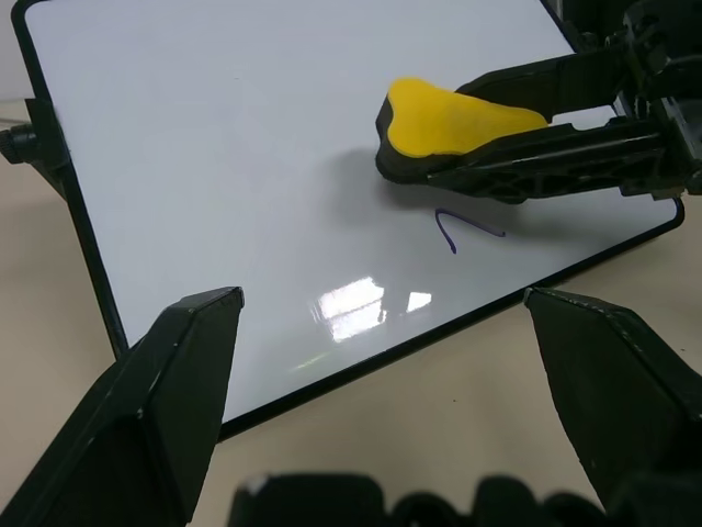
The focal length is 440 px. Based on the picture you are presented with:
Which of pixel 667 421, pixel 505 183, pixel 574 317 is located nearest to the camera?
pixel 667 421

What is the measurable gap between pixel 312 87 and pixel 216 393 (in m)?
0.149

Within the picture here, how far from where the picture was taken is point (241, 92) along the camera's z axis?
0.595ft

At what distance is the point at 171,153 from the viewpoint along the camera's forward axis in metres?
0.167

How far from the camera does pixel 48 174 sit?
157 millimetres

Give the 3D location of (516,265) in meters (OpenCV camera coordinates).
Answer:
(0.073, 0.000, 0.189)

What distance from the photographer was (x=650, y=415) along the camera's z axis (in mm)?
64

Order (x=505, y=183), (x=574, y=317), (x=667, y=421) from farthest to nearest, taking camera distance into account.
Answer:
1. (x=505, y=183)
2. (x=574, y=317)
3. (x=667, y=421)

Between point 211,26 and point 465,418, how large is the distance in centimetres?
20.2

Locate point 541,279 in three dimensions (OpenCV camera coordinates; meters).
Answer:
(0.085, 0.006, 0.189)

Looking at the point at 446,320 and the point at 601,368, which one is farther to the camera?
the point at 446,320

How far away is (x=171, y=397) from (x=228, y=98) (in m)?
0.147

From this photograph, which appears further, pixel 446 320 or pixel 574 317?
pixel 446 320

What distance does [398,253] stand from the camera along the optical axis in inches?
7.01

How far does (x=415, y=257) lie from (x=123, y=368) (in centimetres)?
13.2

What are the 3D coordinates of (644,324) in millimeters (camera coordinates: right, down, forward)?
(51, 10, 74)

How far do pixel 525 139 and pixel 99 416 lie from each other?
5.42 inches

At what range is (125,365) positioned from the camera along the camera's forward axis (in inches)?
2.53

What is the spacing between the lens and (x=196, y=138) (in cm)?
17.0

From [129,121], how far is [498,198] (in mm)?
144

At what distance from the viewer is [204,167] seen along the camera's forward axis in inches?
6.59

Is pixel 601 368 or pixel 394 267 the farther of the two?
pixel 394 267

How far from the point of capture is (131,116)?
16.7 cm
